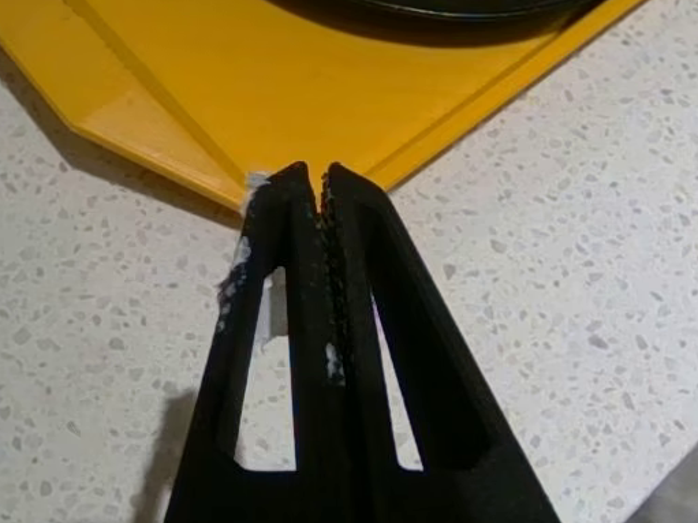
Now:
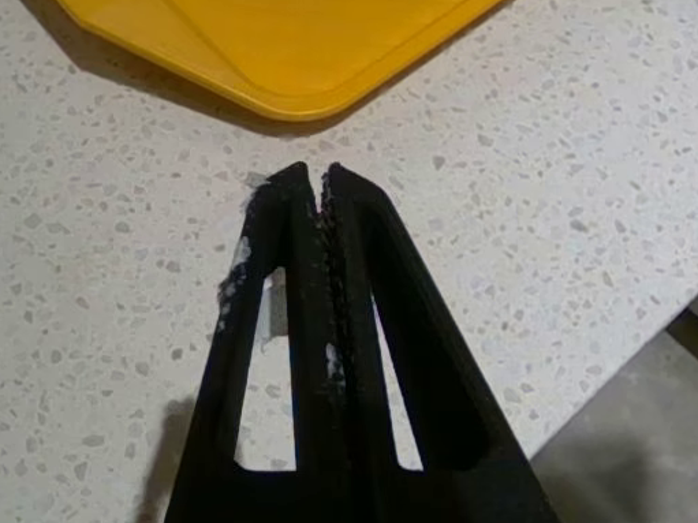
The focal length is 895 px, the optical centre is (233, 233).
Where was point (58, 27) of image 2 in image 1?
[49, 121]
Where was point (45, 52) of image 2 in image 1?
[36, 148]
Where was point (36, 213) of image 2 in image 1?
[25, 328]
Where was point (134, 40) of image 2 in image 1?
[128, 145]
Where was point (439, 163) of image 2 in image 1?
[449, 271]
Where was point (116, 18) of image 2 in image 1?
[109, 121]
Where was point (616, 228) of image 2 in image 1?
[638, 345]
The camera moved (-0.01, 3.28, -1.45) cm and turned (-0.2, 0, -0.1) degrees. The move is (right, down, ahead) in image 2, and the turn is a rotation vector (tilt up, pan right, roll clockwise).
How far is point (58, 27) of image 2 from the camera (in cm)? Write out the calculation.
Match in image 1: (49, 121)
Lens distortion: small
Without the rotation = (49, 121) rotated by (0.2, 0, 0.1) degrees = (49, 118)
Parallax in y = 118 - 27 = 91 px
Pixels from centre = 118 - 233 = -115 px
Depth = (focal length * move down - pixels from centre * move ahead) / parallax = (895 * 3.28 - (-115) * (-1.45)) / 91 = (2935.6 - 166.75) / 91 = 2768.85 / 91 = 30.4 cm
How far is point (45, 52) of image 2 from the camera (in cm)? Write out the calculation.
Match in image 1: (36, 148)
Lens distortion: small
Without the rotation = (36, 148) rotated by (0.2, 0, 0.1) degrees = (36, 145)
Parallax in y = 145 - 52 = 93 px
Pixels from centre = 145 - 233 = -88 px
Depth = (focal length * move down - pixels from centre * move ahead) / parallax = (895 * 3.28 - (-88) * (-1.45)) / 93 = (2935.6 - 127.6) / 93 = 2808 / 93 = 30.2 cm
